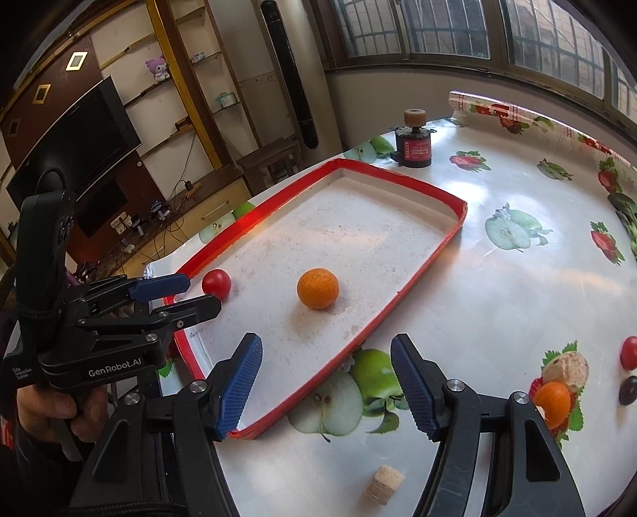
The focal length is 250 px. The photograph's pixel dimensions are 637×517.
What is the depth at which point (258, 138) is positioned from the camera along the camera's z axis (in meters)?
1.74

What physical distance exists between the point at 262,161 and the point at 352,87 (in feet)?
3.18

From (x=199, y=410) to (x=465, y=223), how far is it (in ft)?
0.94

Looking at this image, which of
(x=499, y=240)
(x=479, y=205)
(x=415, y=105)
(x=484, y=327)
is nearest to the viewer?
(x=484, y=327)

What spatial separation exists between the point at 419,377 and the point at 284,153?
154.7 centimetres

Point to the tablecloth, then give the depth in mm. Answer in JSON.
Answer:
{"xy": [498, 298], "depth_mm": 176}

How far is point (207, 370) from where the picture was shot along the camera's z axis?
19.4cm

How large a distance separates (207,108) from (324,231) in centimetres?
186.6

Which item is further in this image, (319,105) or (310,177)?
(319,105)

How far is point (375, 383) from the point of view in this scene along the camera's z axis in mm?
162

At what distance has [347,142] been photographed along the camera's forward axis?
201.2 cm

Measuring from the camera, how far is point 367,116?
1607 millimetres

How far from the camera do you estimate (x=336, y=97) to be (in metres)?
1.68

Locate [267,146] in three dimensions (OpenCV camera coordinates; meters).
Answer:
(-0.393, -0.881, 1.496)

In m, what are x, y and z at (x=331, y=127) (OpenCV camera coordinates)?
(0.054, -1.186, 1.739)

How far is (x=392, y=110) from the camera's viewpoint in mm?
1392

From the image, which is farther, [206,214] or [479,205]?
[206,214]

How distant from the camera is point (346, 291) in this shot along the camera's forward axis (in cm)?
21.8
